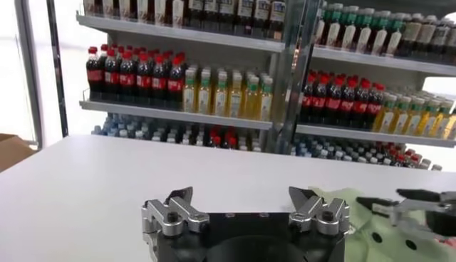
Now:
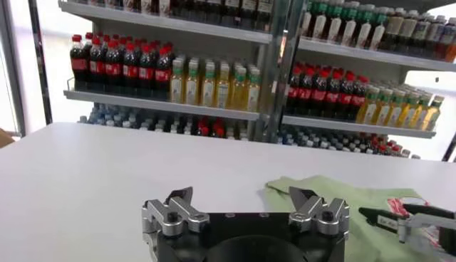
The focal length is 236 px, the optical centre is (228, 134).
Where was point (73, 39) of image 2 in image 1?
[89, 51]
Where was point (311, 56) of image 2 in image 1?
[324, 64]
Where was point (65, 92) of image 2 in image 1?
[80, 102]
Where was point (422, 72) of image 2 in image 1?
[441, 79]
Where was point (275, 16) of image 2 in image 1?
[287, 24]
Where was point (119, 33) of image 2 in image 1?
[133, 44]
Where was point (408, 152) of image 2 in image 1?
[428, 162]
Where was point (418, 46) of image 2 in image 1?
[437, 52]
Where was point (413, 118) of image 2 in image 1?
[433, 126]
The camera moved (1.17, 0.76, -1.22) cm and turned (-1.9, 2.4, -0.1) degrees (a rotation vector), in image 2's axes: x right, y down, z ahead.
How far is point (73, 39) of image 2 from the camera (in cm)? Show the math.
Same point in image 1: (89, 51)
Lens distortion: small
Without the rotation = (89, 51) rotated by (1.9, -2.4, 0.1) degrees = (74, 40)
Shift in x = 74 − 73 = 1 px, too small to triangulate
Depth ≈ 98.5 cm
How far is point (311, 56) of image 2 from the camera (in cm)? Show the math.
Same point in image 1: (324, 64)
Lens distortion: small
Without the rotation = (324, 64) rotated by (1.9, -2.4, 0.1) degrees = (314, 57)
Shift in x = 314 − 311 = 3 px, too small to triangulate
Depth ≈ 139.1 cm
